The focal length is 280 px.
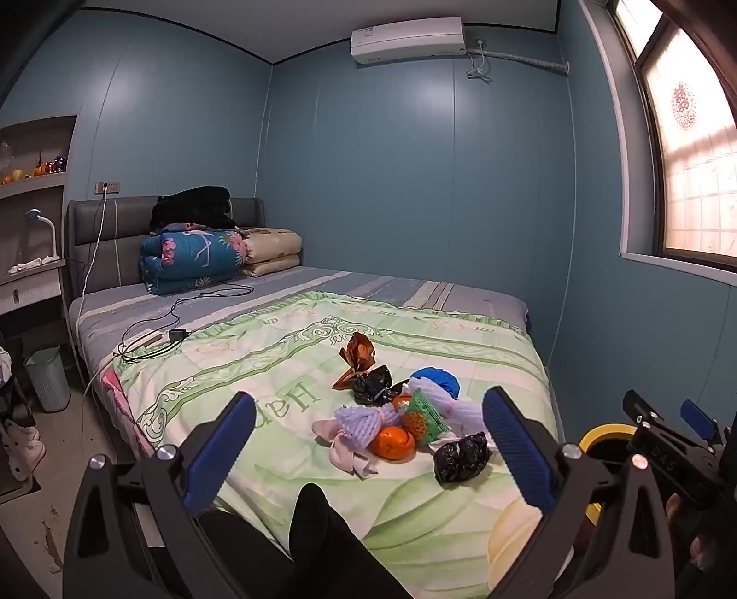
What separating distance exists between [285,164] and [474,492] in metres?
2.656

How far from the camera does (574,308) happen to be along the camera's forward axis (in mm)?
1333

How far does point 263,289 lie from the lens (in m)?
1.523

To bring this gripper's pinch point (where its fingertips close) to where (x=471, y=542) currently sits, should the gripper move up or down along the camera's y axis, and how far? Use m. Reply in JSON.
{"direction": "down", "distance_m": 0.226}

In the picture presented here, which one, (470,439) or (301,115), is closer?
(470,439)

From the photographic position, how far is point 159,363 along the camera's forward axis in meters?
0.543

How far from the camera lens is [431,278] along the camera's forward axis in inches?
76.59

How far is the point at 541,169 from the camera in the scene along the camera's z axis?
1416 mm

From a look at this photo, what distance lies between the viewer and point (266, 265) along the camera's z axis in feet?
6.280

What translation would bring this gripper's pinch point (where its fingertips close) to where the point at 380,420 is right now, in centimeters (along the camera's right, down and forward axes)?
(1.7, 11.9, 25.5)

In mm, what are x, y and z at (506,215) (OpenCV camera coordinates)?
(900, -635, 1611)

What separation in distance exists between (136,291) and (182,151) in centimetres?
118.2

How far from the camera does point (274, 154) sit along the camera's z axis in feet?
7.421

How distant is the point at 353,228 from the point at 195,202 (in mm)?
1175

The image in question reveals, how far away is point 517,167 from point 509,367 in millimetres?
1526

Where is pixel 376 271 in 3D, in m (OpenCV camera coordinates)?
(0.060, -0.318, 2.116)

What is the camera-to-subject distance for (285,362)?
2.147ft

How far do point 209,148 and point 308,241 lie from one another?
124.8cm

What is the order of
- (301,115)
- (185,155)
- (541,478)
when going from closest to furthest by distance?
(541,478), (185,155), (301,115)

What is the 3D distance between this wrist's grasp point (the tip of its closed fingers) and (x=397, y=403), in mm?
317

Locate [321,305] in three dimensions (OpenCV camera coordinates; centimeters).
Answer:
(-18.5, -3.2, 110.0)

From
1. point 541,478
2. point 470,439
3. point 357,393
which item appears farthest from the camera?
point 357,393

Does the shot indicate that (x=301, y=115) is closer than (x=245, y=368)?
No

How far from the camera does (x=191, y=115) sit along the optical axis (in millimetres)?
1518

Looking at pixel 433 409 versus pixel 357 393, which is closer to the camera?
pixel 433 409

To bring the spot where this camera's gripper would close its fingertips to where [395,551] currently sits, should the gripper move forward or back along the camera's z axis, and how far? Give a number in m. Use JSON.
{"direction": "forward", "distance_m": 0.101}

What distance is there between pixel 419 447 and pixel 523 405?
0.771 feet
